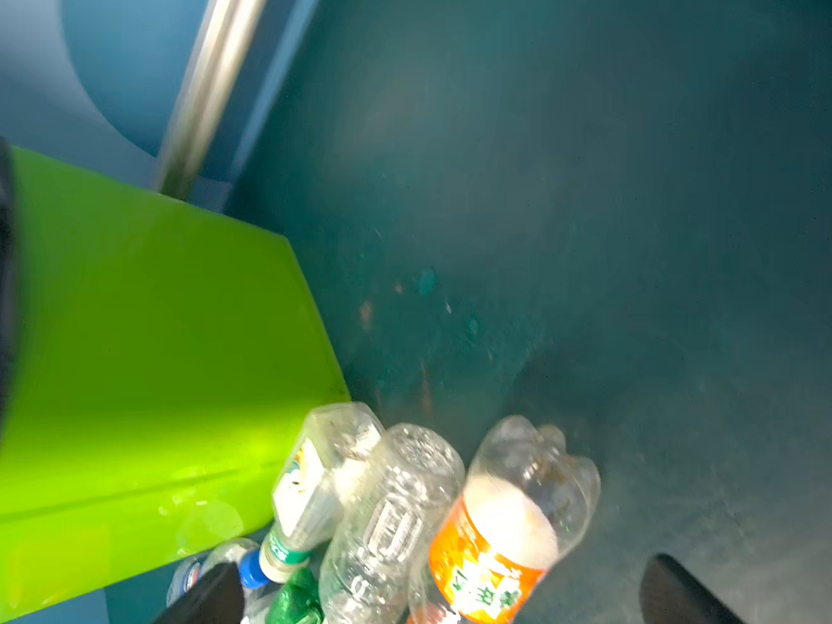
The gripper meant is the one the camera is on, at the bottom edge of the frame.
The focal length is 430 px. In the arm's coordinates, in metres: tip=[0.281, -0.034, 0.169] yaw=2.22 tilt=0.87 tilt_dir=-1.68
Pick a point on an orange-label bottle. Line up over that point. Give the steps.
Orange-label bottle: pixel (481, 568)
Where the gripper would land: (629, 465)
Error right in the image ≈ -0.053 m
Error up in the image ≈ -0.044 m
Image right, in the arm's axes = (cos(yaw), sin(yaw)) = (cos(2.22), sin(2.22)) = (-0.605, 0.797)
Image up, in the arm's axes = (-sin(yaw), cos(yaw)) = (-0.797, -0.605)
Move = error right * image right + error up * image up = -0.053 * (-0.605, 0.797) + (-0.044) * (-0.797, -0.605) = (0.067, -0.016) m
New position = tip + move = (0.281, -0.034) + (0.067, -0.016) = (0.348, -0.050) m
Length of the move = sqrt(0.067^2 + (-0.016)^2) = 0.069 m
Lined up to begin with (within 0.02 m)? 0.069 >= 0.02, so no
